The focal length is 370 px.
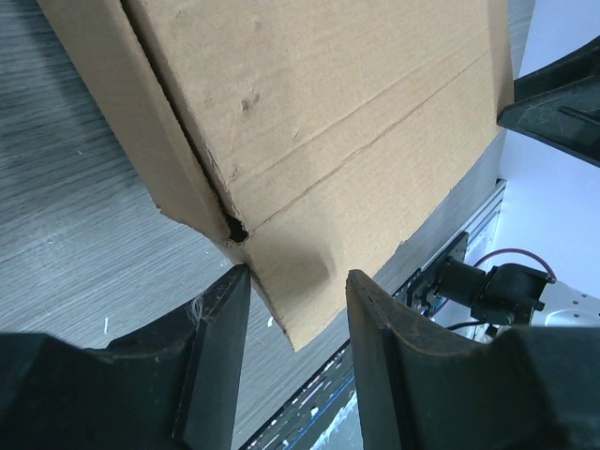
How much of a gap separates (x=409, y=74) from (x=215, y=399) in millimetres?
156

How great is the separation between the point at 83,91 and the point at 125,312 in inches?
4.61

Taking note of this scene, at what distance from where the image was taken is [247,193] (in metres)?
0.120

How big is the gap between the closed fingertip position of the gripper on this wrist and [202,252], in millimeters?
103

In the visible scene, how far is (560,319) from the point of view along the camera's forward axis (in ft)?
1.504

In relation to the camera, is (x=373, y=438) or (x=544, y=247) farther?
(x=544, y=247)

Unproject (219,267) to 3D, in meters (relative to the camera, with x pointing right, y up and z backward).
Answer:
(-0.054, -0.028, -0.247)

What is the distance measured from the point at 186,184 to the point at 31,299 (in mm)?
109

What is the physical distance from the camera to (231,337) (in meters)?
0.108

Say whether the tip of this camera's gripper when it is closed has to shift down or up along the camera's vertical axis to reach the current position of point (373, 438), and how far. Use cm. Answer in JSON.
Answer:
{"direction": "down", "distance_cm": 3.6}

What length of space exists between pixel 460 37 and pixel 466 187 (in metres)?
0.432

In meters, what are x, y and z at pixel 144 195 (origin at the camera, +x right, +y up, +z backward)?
(-0.082, 0.016, -0.192)

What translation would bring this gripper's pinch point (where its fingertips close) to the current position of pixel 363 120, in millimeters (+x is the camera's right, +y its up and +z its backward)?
(28, 61, -3)

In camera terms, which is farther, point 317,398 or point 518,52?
point 518,52

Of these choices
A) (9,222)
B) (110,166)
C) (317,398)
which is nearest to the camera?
(9,222)

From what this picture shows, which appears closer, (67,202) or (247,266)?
(247,266)

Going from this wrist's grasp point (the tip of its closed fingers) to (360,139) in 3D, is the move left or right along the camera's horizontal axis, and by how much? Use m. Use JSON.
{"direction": "right", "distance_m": 0.027}

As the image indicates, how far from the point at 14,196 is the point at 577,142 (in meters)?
0.328

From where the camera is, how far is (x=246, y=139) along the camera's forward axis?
115 millimetres

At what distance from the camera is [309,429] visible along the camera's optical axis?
16.75 inches

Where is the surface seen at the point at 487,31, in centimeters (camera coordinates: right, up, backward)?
(11.3, 11.8, -21.9)

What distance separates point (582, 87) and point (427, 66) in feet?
0.424

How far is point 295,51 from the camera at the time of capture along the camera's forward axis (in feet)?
0.399

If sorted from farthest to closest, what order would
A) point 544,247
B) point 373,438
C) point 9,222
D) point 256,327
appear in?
1. point 544,247
2. point 256,327
3. point 9,222
4. point 373,438

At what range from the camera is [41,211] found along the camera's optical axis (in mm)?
159

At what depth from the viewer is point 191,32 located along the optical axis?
0.099 m

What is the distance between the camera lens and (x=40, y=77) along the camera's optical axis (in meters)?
0.144
